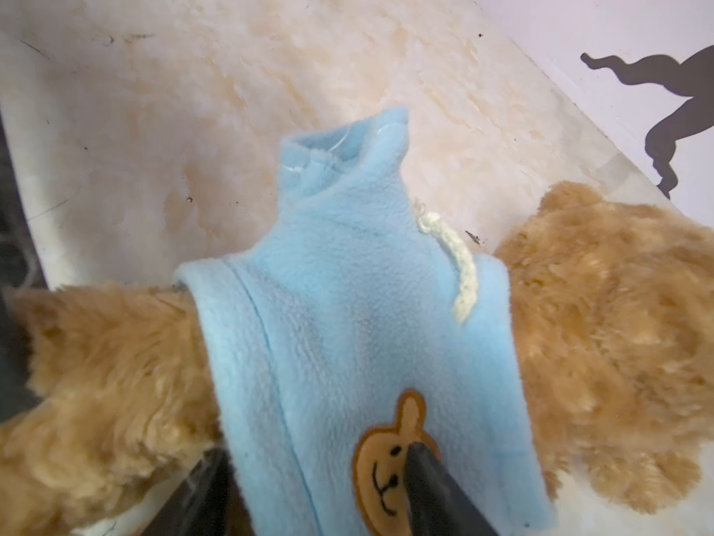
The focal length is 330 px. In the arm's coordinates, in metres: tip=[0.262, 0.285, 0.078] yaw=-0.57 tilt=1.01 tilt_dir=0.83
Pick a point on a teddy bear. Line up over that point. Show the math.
Teddy bear: pixel (653, 316)
Where the gripper would land: (311, 462)
Offset right in the picture ≈ 0.112 m
Offset up in the picture ≈ 0.041 m
Picture right, in the arm's axes = (cos(yaw), sin(yaw)) = (cos(-0.57), sin(-0.57)) = (0.842, -0.540)
Picture up, in the arm's axes = (-sin(yaw), cos(yaw)) = (0.540, 0.842)
Move = offset right × picture right + offset up × picture up = 0.112 × (0.842, -0.540) + 0.041 × (0.540, 0.842) = (0.116, -0.026) m
Target = tip + move = (0.262, 0.285) + (0.116, -0.026) = (0.378, 0.259) m
Length of the move = √(0.116² + (-0.026)²) = 0.119 m
Lined up to begin with (within 0.02 m)? 0.119 ≥ 0.02, so no
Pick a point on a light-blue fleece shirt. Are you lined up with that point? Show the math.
Light-blue fleece shirt: pixel (346, 261)
Where the gripper would land: (311, 462)
Offset right in the picture ≈ 0.006 m
Offset up in the picture ≈ 0.054 m
Picture right, in the arm's axes = (cos(yaw), sin(yaw)) = (cos(-0.57), sin(-0.57)) = (0.842, -0.540)
Picture up, in the arm's axes = (-sin(yaw), cos(yaw)) = (0.540, 0.842)
Move = offset right × picture right + offset up × picture up = 0.006 × (0.842, -0.540) + 0.054 × (0.540, 0.842) = (0.034, 0.042) m
Target = tip + move = (0.262, 0.285) + (0.034, 0.042) = (0.296, 0.327) m
Length of the move = √(0.034² + 0.042²) = 0.054 m
Lined up (within 0.02 m)? 0.054 ≥ 0.02, so no
